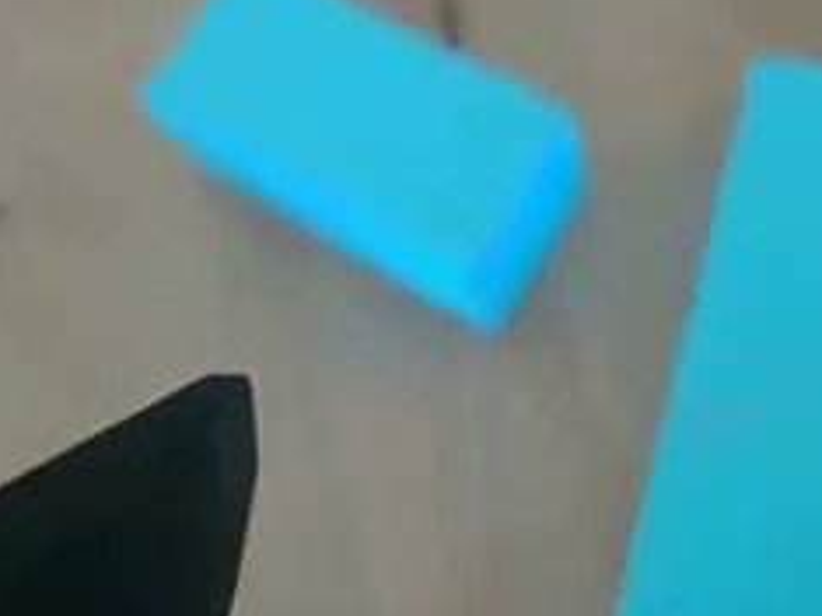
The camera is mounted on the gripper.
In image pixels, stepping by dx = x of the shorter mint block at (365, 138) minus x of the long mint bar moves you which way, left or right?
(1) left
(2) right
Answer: (1) left
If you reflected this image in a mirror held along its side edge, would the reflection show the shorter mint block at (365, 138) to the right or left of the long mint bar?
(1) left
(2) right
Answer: (2) right
